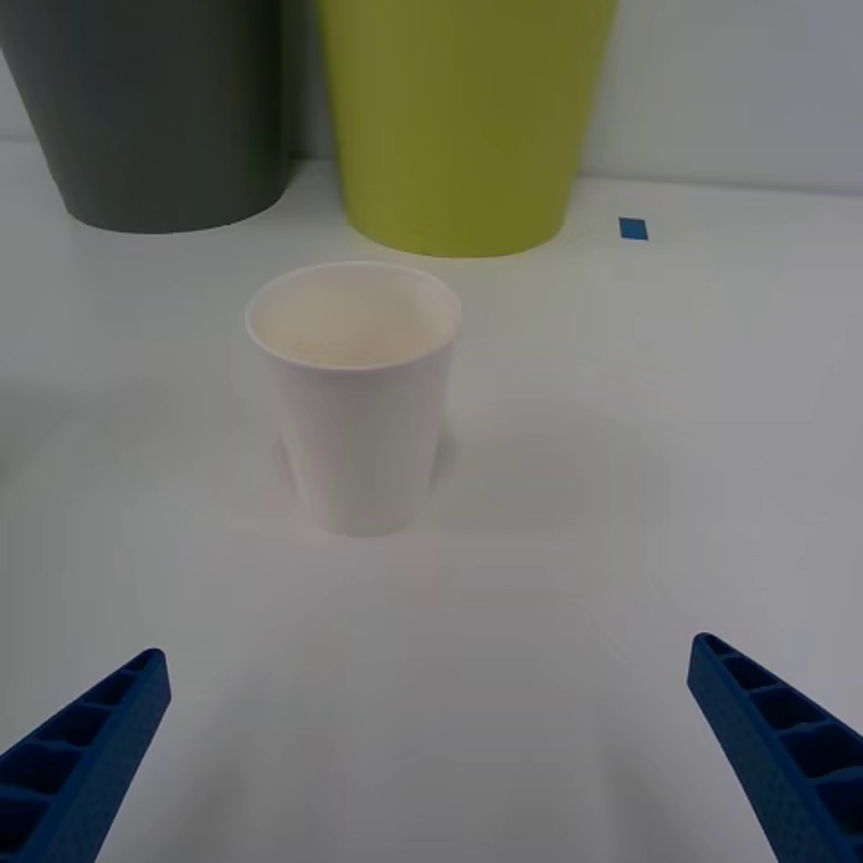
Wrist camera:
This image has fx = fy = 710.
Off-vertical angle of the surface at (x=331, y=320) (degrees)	20
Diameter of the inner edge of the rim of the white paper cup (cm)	6.2
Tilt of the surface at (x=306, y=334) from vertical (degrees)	16
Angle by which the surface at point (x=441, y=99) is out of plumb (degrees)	7
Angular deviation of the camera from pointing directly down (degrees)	52
